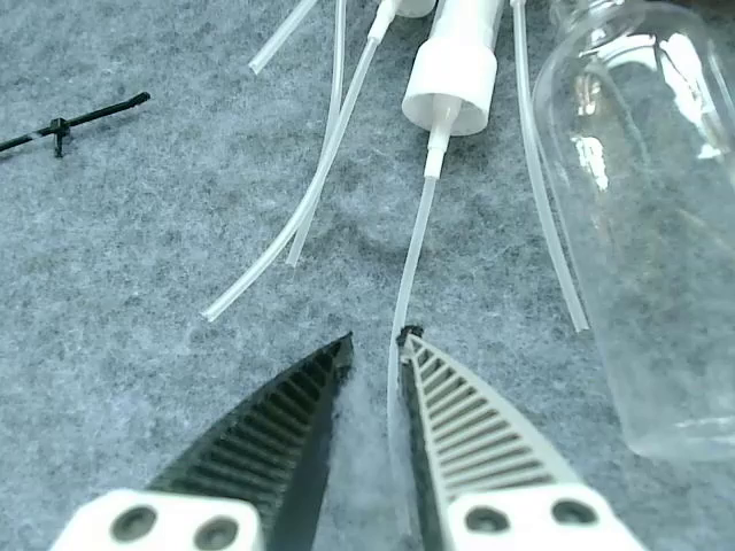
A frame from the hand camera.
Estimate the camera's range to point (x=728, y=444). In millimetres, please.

That's 119 millimetres.

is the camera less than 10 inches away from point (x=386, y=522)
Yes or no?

Yes.

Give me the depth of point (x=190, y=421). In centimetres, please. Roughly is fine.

Point (x=190, y=421) sits about 15 centimetres away.

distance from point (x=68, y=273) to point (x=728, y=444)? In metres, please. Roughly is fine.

Around 0.19 metres.

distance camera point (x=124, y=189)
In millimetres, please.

169 millimetres.

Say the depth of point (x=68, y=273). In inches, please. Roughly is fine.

Close to 7 inches.

